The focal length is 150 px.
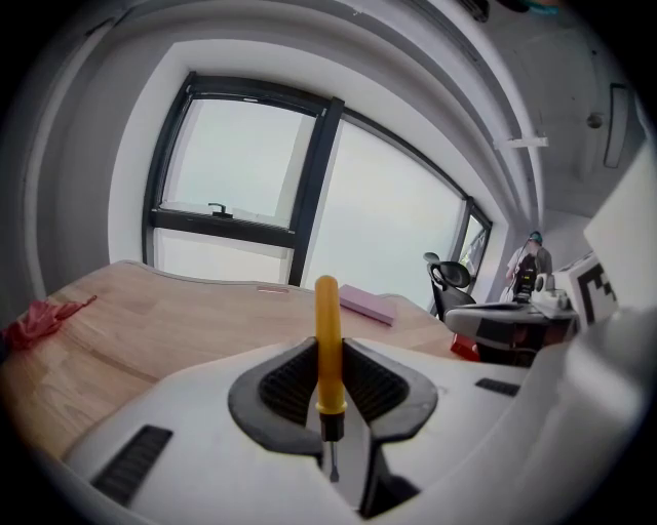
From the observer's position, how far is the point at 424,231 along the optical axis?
1.259 meters

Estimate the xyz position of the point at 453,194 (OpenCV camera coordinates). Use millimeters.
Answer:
(1295, -706, 1263)

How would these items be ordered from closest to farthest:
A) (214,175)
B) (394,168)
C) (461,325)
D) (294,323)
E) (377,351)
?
(377,351) < (461,325) < (294,323) < (214,175) < (394,168)

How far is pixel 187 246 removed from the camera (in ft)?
2.358

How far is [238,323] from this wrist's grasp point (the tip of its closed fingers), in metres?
0.331

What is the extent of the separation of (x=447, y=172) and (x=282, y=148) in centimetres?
137.3

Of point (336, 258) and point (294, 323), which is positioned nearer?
point (294, 323)

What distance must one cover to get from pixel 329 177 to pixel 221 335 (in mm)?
940

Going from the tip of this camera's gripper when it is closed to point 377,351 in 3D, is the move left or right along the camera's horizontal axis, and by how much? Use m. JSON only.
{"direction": "right", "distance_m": 0.020}

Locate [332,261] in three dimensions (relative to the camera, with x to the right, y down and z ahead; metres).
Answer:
(0.032, -0.004, 1.058)

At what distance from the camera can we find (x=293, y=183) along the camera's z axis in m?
0.822

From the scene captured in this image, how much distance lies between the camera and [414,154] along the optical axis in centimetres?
95.2

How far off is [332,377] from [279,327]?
0.310 metres

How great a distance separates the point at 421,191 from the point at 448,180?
35.3 centimetres

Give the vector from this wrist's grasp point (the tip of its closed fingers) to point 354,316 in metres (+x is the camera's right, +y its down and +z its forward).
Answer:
(0.084, 0.129, 0.395)

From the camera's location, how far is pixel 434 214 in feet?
4.100

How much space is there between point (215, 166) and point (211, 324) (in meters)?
0.846

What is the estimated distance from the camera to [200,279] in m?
0.466

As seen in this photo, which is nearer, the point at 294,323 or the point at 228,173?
the point at 294,323

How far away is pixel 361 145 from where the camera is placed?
0.882 m

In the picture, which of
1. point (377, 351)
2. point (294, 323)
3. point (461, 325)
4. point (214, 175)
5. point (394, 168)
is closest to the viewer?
point (377, 351)

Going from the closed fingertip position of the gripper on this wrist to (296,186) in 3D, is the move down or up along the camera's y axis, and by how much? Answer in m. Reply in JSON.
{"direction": "up", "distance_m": 0.496}

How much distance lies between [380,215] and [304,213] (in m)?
0.578

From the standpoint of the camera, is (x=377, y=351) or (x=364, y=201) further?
(x=364, y=201)

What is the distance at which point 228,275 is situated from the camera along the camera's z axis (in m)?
0.846

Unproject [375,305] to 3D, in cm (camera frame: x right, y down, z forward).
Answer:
(17.9, 15.9, 55.5)

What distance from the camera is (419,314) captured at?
613 millimetres
